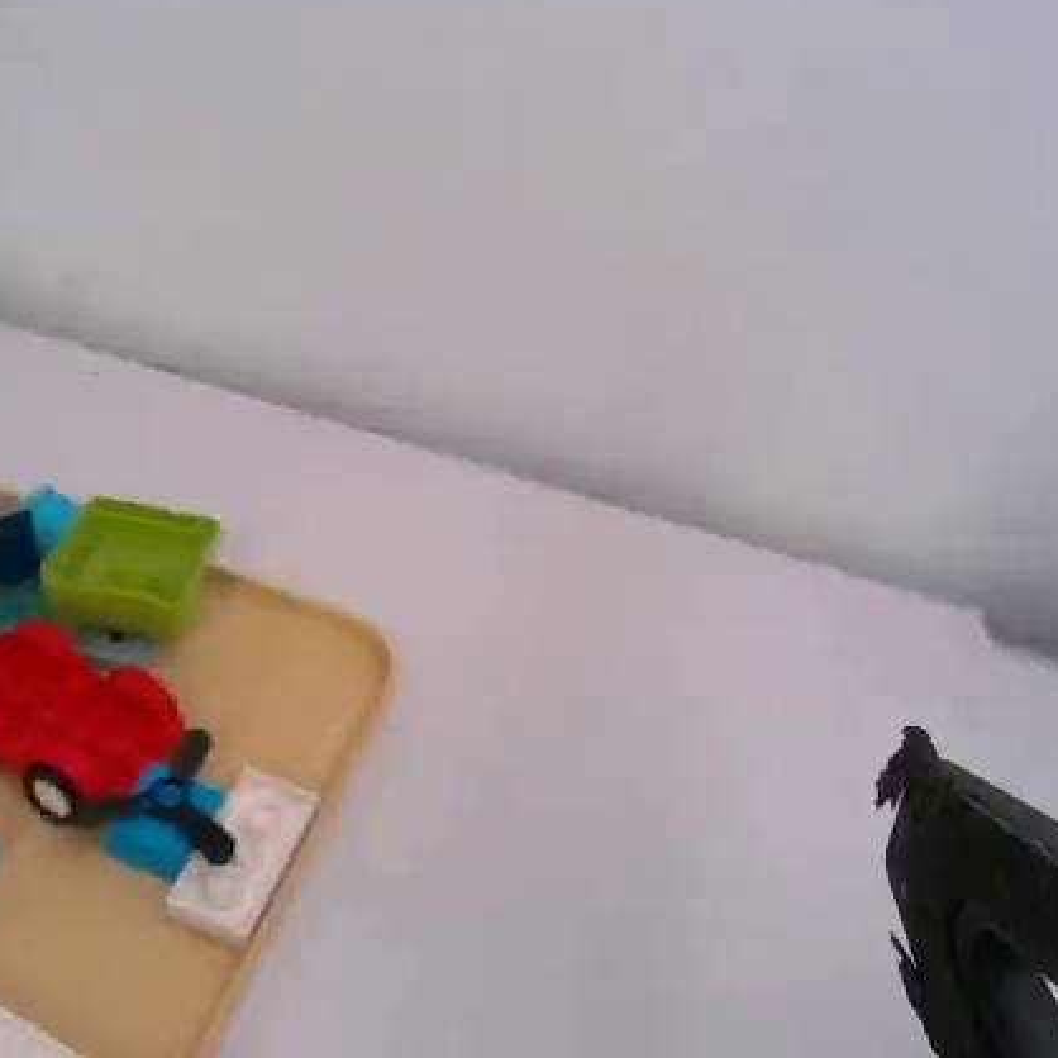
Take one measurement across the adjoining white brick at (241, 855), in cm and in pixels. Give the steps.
Physical size ≈ 6.5 cm
Edge pixels: (200, 930), (282, 781)
Size in pixels = √((282 - 200)² + (930 - 781)²) = 170 px
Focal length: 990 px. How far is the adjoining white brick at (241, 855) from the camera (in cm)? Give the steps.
Depth = focal length × physical size / size in pixels = 990 × 6.5 / 170 = 37.9 cm
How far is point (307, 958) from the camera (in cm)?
35.0
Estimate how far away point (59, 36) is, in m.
0.60
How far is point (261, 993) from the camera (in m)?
0.34
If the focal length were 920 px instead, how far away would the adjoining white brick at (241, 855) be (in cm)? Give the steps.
Depth = focal length × physical size / size in pixels = 920 × 6.5 / 170 = 35.2 cm
